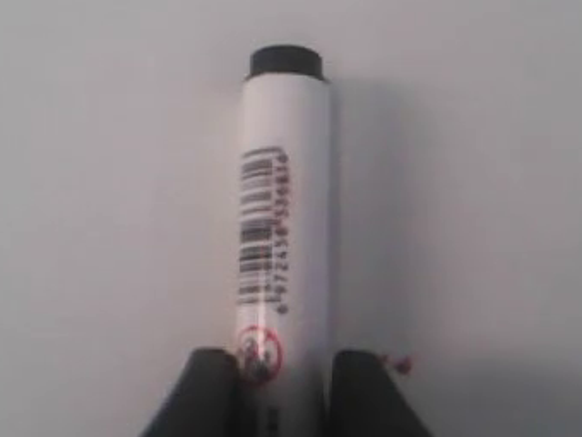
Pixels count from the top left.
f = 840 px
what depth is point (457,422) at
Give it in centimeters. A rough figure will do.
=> 14 cm
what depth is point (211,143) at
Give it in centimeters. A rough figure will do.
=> 15 cm
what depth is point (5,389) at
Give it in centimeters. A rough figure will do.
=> 14 cm
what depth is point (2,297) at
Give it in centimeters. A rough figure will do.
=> 14 cm
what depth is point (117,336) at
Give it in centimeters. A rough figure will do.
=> 14 cm
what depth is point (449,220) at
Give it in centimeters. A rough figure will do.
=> 15 cm
